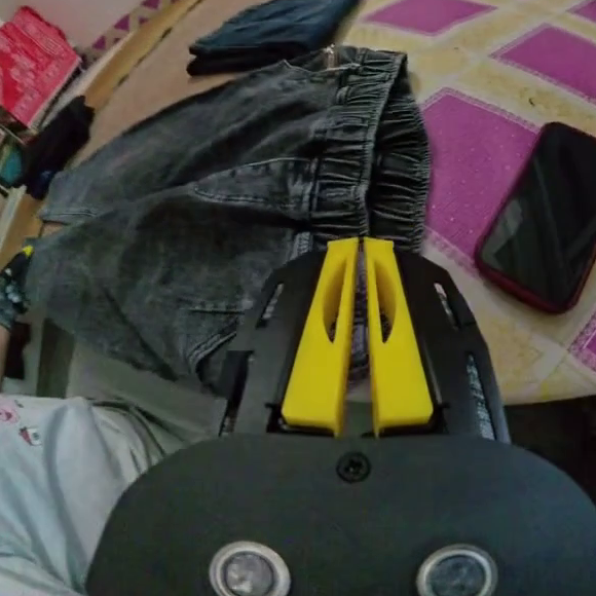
> I'd like the distance from the camera to the spot at <503, 338>. Give it in centimeters. A rough figure will do. Reply in plain English.
Seen from the camera, the spot at <503, 338> lies at a depth of 16 cm.
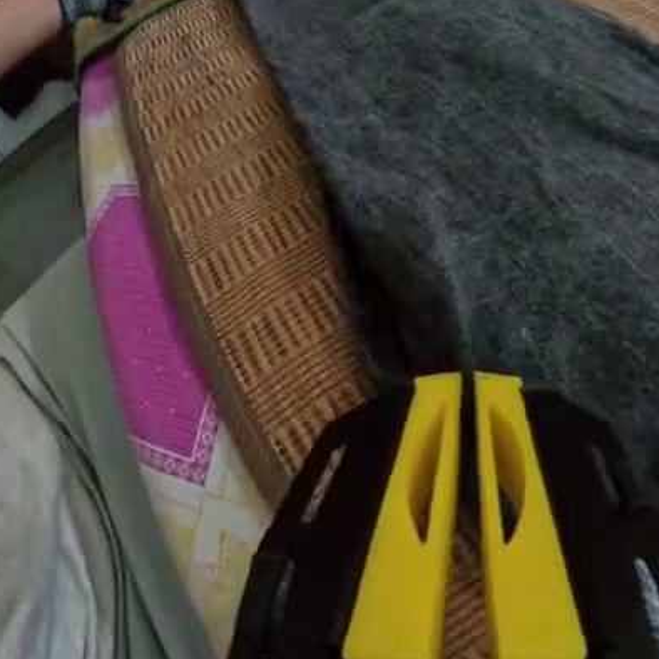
> I'd like the distance from the camera to the spot at <343, 141>. Give it in centimeters. A rough figure will do. Reply in plain English.
Seen from the camera, the spot at <343, 141> lies at a depth of 28 cm.
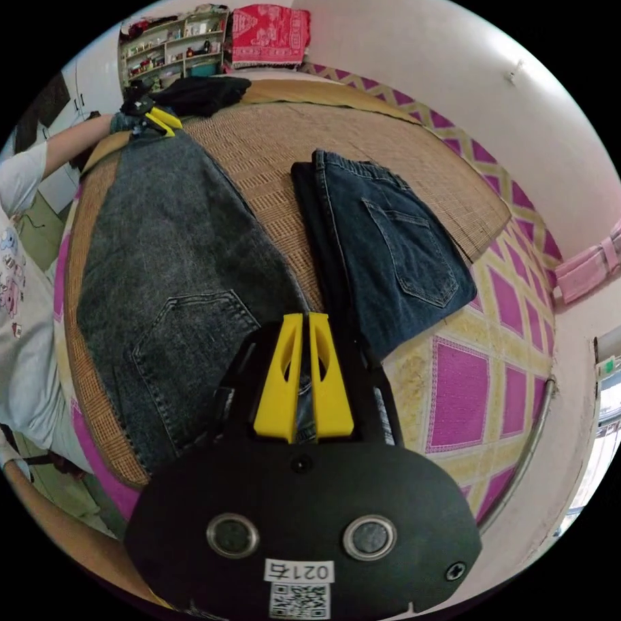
> I'd like the distance from the camera to the spot at <176, 401>. Give it in centimeters. A rough figure will do. Reply in plain English.
Seen from the camera, the spot at <176, 401> lies at a depth of 15 cm.
